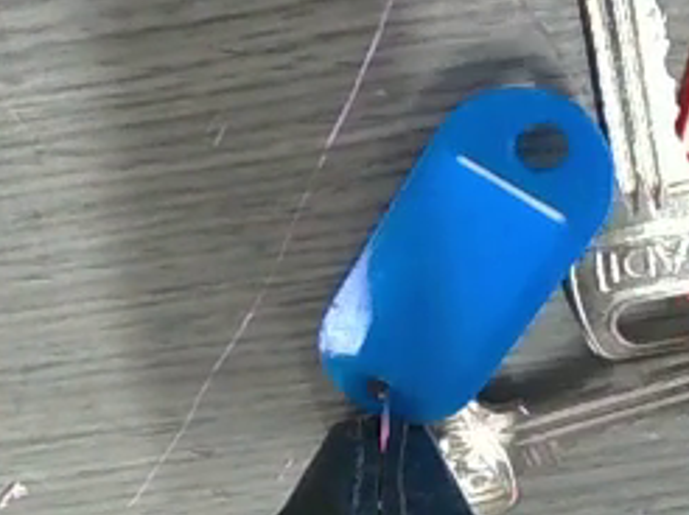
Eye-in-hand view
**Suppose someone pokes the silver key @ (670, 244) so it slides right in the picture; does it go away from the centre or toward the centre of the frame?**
Away from the centre.

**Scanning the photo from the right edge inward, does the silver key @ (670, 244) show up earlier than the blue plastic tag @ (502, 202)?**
Yes.

